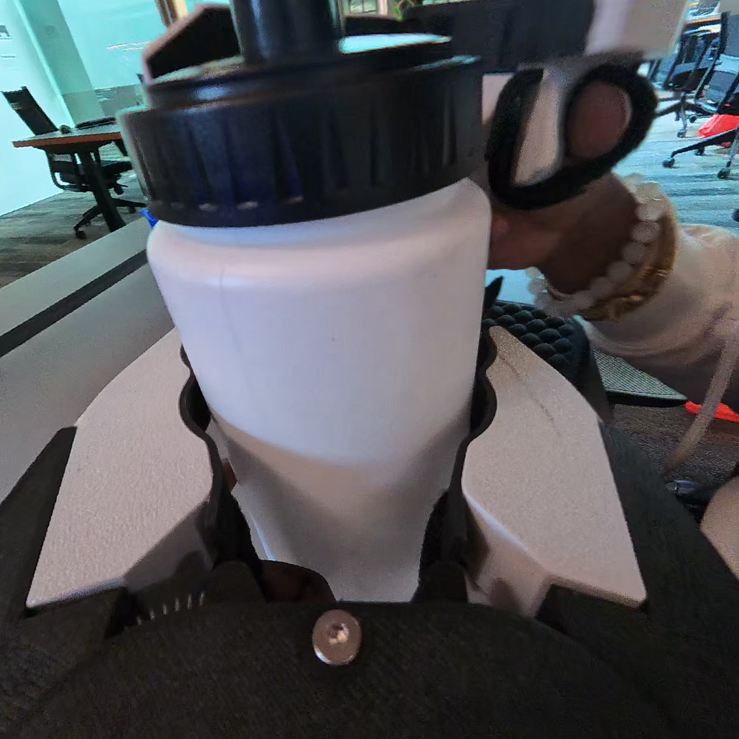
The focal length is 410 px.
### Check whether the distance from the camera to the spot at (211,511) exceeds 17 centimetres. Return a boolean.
false

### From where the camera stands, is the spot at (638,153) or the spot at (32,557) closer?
the spot at (32,557)

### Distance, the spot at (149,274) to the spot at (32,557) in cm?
approximately 57.7 centimetres

